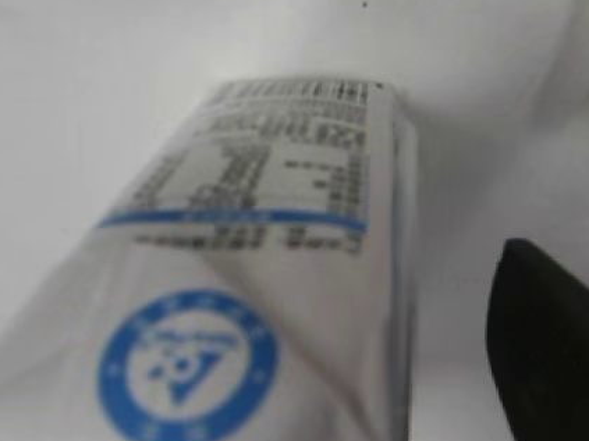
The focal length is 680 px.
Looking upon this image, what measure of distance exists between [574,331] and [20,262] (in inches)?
5.32

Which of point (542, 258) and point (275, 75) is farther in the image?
point (275, 75)

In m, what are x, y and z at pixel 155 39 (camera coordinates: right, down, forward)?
(-0.030, -0.039, 0.146)

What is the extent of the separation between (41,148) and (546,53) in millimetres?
114

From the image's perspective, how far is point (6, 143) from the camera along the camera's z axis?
16.1 cm

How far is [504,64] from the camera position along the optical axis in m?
0.138

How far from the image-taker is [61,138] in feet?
0.521

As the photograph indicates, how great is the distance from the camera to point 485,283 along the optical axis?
0.160 m

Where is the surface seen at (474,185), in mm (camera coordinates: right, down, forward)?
(40, -8, 150)

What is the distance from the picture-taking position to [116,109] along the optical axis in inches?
6.06

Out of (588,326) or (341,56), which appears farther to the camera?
(341,56)

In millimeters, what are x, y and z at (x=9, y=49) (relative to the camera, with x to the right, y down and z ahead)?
(-62, -38, 151)

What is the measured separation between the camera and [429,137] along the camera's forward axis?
146 mm

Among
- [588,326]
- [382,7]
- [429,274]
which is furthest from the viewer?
[429,274]

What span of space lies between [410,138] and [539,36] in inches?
1.31

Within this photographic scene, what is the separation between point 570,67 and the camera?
136mm

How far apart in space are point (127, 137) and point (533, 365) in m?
0.100

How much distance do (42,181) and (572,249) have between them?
123mm

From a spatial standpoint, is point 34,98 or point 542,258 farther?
point 34,98

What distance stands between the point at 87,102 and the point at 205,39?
0.103 ft

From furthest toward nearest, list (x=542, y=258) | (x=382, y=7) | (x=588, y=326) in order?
(x=382, y=7) > (x=542, y=258) > (x=588, y=326)

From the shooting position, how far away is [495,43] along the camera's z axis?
0.446 feet

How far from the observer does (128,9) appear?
144mm
